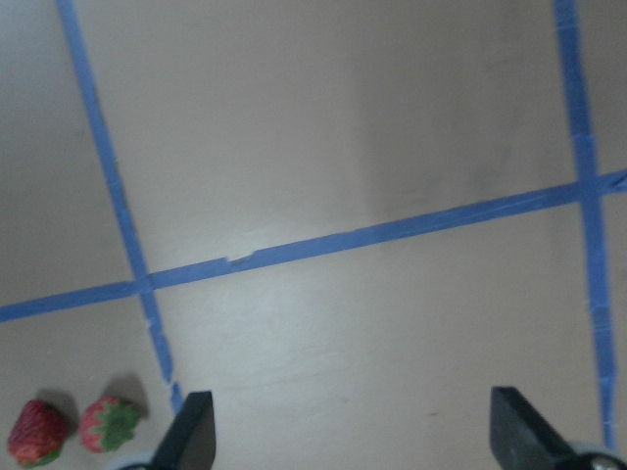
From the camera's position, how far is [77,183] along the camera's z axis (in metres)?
0.26

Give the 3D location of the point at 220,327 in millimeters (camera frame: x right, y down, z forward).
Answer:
(-55, 54, 268)

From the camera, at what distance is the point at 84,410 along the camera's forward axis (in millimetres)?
269

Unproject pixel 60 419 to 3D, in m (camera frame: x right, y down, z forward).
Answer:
(-0.163, 0.117, 0.290)

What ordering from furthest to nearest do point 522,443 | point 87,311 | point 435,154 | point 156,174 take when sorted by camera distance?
point 87,311, point 156,174, point 435,154, point 522,443

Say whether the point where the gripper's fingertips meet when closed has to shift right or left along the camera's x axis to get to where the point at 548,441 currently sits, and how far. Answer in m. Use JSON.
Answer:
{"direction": "right", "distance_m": 0.046}

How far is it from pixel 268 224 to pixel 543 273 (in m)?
0.15

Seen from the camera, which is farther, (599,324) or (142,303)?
(142,303)

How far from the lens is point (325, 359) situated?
0.864 feet

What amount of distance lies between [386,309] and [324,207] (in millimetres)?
67

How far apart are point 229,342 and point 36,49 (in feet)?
0.64

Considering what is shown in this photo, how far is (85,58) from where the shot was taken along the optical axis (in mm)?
246

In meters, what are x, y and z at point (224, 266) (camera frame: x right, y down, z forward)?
(-0.051, 0.017, 0.260)

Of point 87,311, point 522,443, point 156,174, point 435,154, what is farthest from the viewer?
point 87,311

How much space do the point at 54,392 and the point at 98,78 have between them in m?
0.20

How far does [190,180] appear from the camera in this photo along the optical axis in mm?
252

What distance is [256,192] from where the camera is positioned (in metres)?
0.25

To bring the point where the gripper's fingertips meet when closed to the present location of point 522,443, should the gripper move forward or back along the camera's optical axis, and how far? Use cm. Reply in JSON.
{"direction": "back", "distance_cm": 3.8}

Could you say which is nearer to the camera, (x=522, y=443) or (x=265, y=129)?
(x=522, y=443)

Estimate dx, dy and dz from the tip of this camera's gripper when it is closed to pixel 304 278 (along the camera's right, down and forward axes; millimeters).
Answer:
(-18, -34, 95)

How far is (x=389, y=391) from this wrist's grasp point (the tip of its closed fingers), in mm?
111

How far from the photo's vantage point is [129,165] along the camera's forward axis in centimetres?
25.5

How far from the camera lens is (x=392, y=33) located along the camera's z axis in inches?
8.75

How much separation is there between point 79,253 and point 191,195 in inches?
3.14

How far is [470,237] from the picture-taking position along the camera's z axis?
0.780 feet

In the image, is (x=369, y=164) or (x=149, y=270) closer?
(x=369, y=164)

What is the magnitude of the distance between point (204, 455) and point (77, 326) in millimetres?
187
